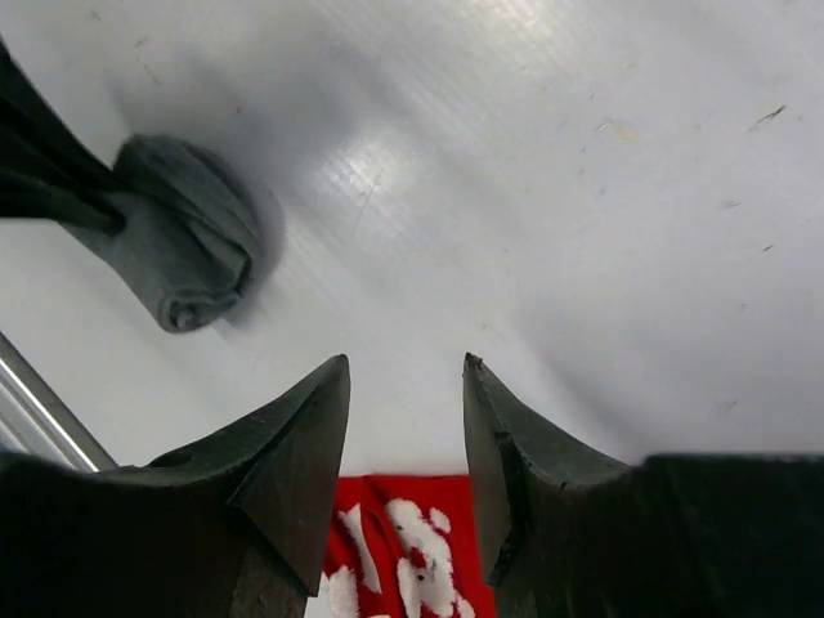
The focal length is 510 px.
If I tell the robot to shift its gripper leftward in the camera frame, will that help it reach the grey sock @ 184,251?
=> Yes
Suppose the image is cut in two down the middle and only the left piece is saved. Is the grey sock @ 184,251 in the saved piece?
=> Yes
